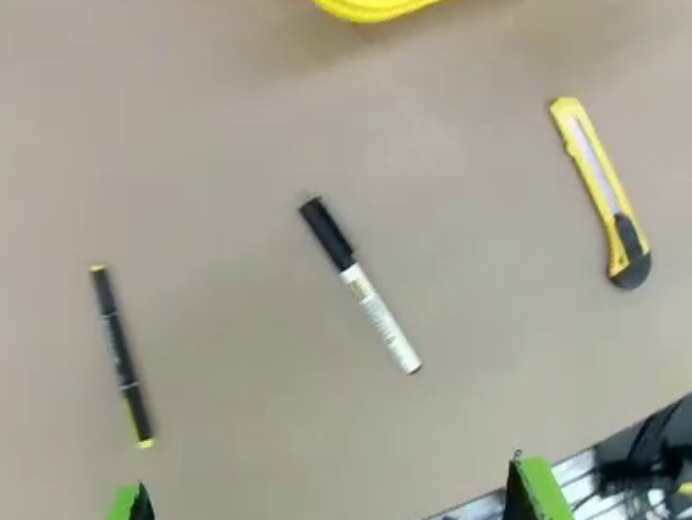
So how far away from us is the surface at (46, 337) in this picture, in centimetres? About 41.6 cm
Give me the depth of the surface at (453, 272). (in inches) About 17.1 in
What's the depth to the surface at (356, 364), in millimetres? About 438 mm
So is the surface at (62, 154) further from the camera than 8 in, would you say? Yes
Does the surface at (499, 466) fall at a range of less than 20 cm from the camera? No
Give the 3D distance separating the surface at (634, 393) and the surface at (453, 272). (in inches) About 7.3 in
